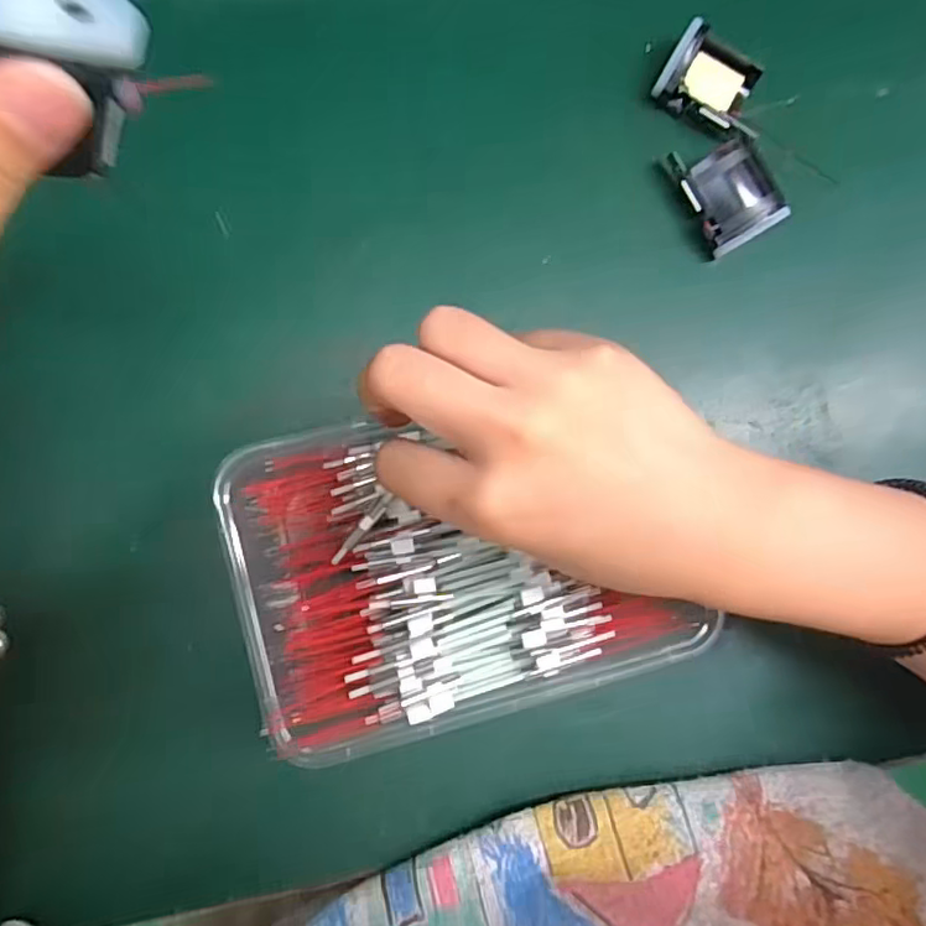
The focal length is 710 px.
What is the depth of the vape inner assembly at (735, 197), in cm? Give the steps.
Edge pixels: (670, 153), (725, 255)
Physical size: about 5.2 cm
Size in pixels = sqrt((725 - 670)^2 + (255 - 153)^2) = 116 px
Distance = focal length * physical size / size in pixels = 710 * 5.2 / 116 = 31.8 cm
